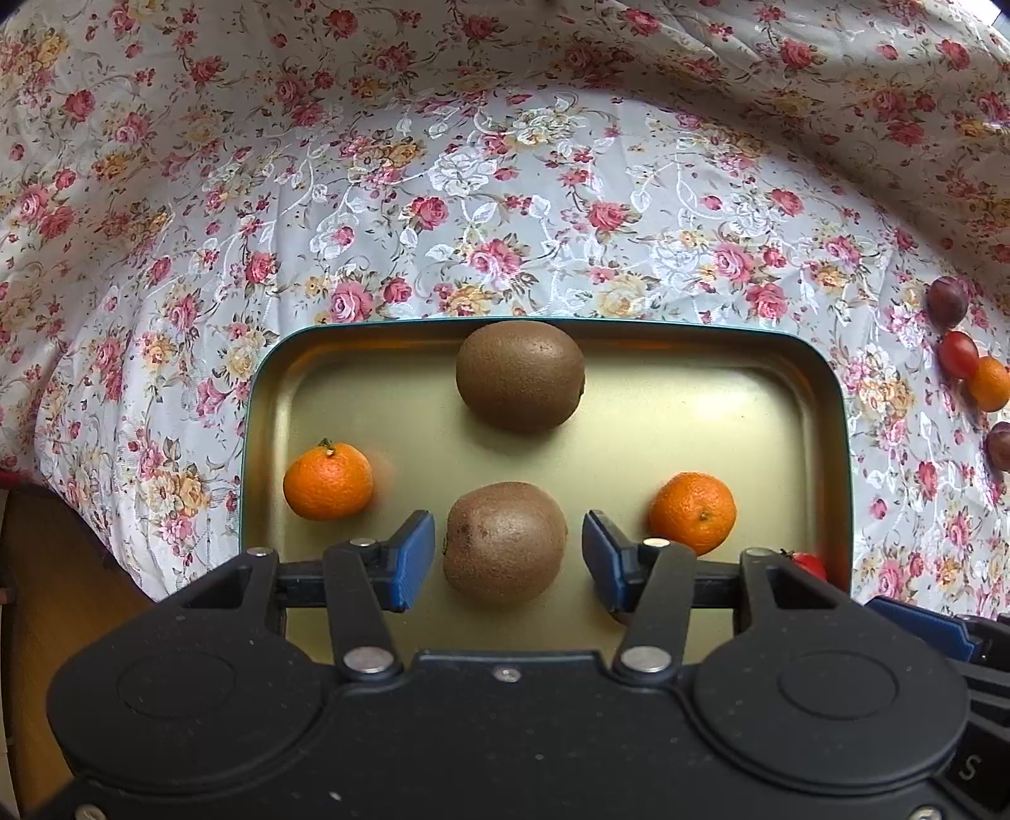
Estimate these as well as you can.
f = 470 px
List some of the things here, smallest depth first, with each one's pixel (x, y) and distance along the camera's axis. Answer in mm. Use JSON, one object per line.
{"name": "brown kiwi fruit", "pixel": [505, 543], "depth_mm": 188}
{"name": "brown kiwi fruit", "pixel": [528, 376], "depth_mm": 200}
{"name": "gold metal tray", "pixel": [761, 413], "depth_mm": 238}

